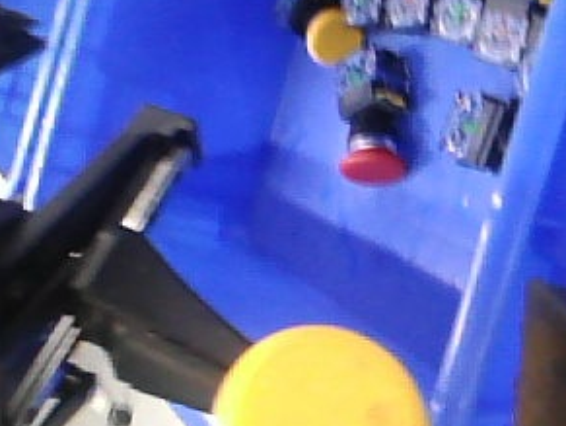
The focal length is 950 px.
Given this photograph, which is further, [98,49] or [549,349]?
[98,49]

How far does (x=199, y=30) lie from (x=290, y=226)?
148 millimetres

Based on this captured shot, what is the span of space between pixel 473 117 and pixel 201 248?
0.251 m

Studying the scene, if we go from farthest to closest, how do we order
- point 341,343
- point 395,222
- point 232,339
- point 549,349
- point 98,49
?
point 98,49 > point 395,222 > point 232,339 > point 341,343 > point 549,349

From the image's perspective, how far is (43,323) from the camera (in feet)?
0.761

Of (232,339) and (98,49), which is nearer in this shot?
(232,339)

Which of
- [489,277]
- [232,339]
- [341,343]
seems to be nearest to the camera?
[341,343]

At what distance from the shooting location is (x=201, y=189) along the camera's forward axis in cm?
66.5

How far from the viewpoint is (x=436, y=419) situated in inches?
10.18

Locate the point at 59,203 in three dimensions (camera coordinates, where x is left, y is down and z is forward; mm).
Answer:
(57, -2, 240)

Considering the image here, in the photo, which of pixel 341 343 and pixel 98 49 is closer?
pixel 341 343

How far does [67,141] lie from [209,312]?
1.360 ft

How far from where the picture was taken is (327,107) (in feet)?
2.023

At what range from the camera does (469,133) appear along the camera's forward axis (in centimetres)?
46.6

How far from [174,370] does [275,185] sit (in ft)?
1.430

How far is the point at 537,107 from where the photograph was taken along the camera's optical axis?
24.0cm

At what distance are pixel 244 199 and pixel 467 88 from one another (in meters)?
0.230

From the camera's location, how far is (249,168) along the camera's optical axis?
67.8 centimetres

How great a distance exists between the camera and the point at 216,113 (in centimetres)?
65.9

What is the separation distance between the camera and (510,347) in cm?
25.3

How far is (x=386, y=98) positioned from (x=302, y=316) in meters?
0.133

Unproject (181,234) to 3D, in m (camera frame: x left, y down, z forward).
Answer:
(0.070, 0.015, 0.664)

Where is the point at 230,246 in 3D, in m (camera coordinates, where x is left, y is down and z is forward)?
(0.037, 0.023, 0.670)
